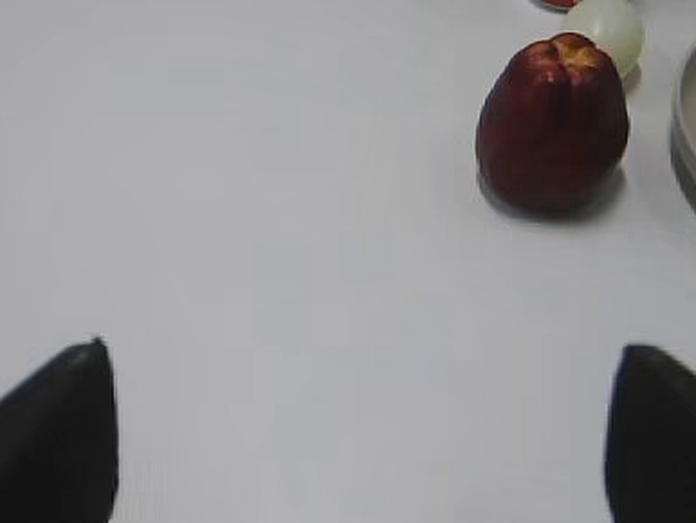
Of the spot at pixel column 69, row 240 and the spot at pixel column 258, row 417, the one farther from the camera is the spot at pixel column 69, row 240.
Of the spot at pixel column 525, row 195 and the spot at pixel column 624, row 408, the one farther from the camera is the spot at pixel column 525, row 195.
Straight-line distance, the spot at pixel column 397, row 284 to the apple @ column 554, row 123: 107 mm.
